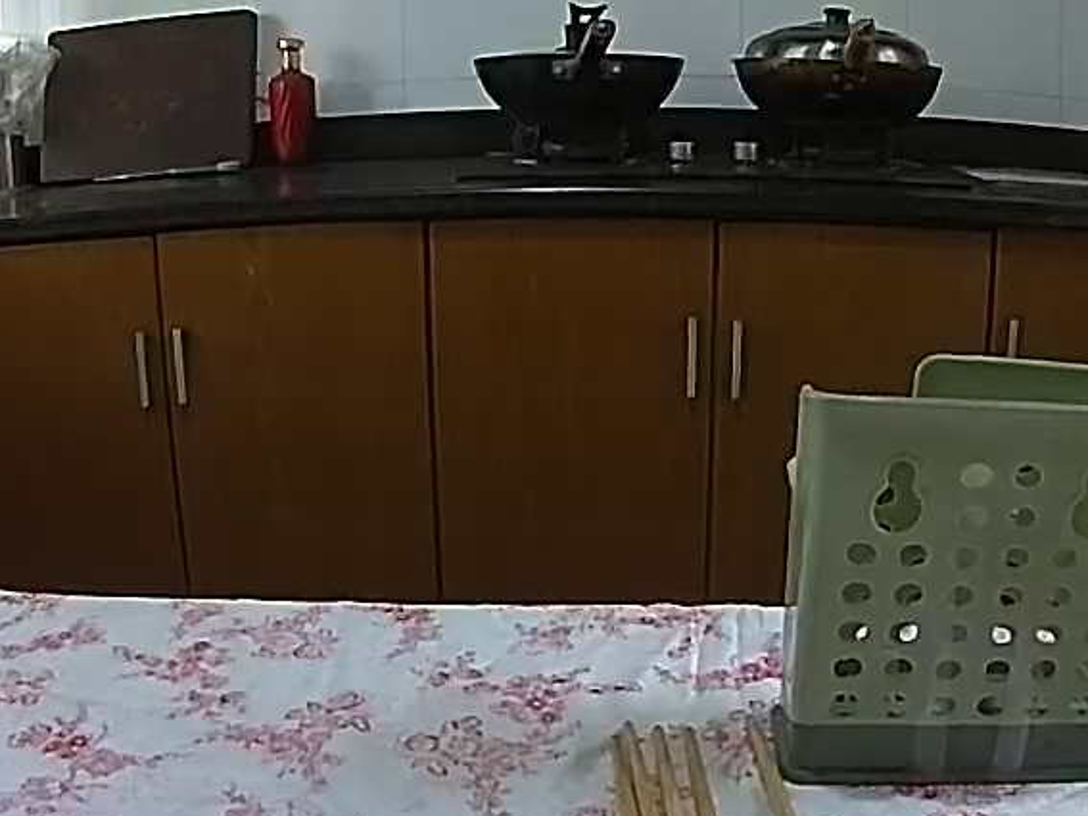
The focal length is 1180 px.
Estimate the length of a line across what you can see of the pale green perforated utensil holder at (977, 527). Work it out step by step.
Real span ≈ 15.1 cm
Edge pixels: (967, 777), (995, 358)
Span in pixels = √((995 − 967)² + (777 − 358)²) = 420 px
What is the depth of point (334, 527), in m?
1.603
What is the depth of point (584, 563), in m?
1.615
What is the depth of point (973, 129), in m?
1.909
